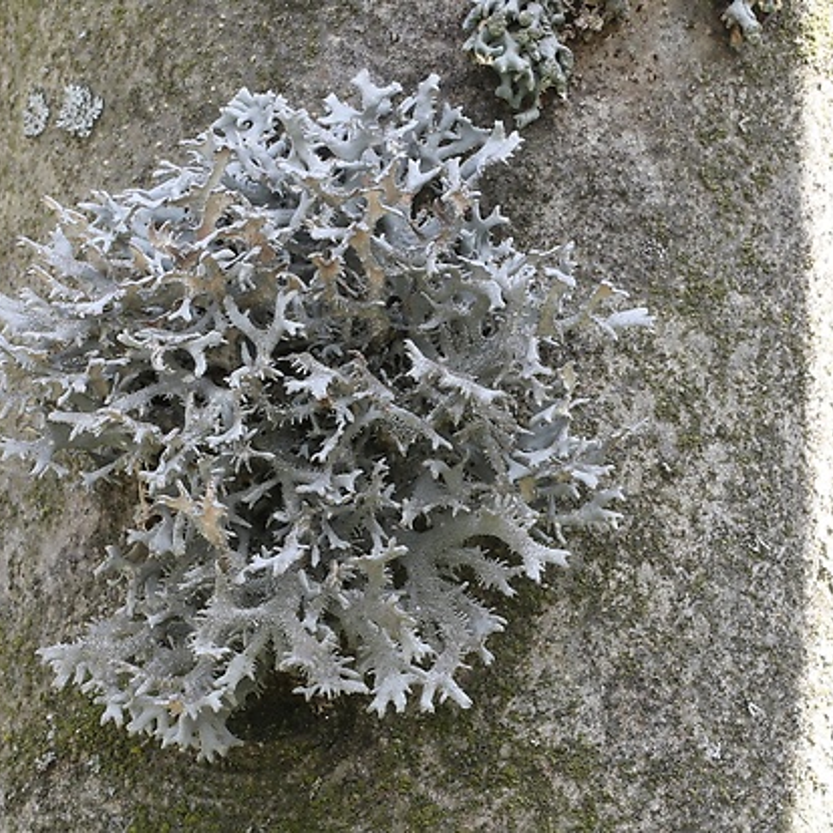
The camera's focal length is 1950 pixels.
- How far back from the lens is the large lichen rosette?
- around 25.2 centimeters
